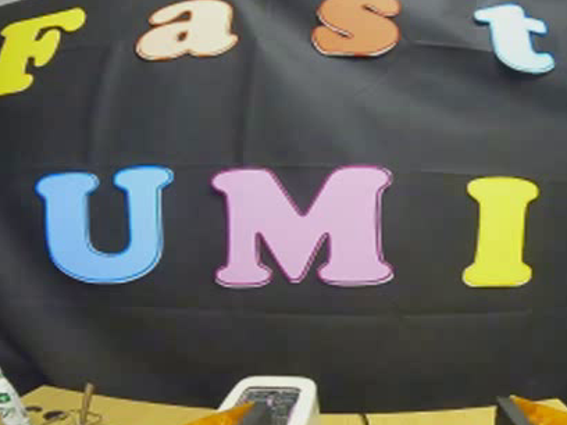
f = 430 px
Pixel (x=539, y=389) sits 777 millimetres from the camera.
Pixel (x=391, y=265) sits 836 millimetres from the camera.
Pixel (x=345, y=215) sits 852 millimetres from the camera.
Pixel (x=370, y=17) sits 853 millimetres from the camera.
